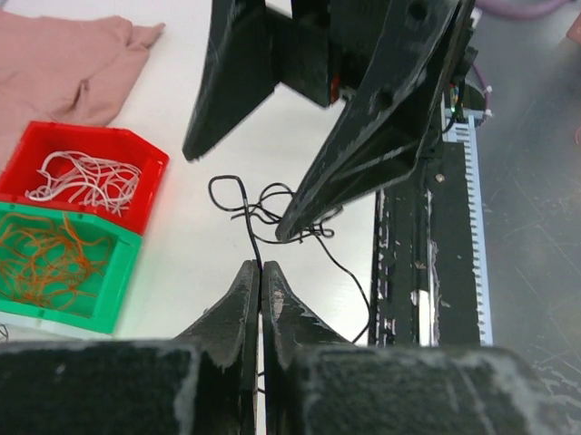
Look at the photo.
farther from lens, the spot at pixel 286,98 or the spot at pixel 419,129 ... The spot at pixel 286,98
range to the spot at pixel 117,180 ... 20.7 in
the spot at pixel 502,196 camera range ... 20.7 in
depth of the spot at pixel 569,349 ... 17.5 in
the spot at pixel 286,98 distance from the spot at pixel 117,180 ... 10.8 in
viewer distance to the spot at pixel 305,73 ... 8.7 in
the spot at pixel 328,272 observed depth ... 19.1 in
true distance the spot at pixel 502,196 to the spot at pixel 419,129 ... 16.0 in
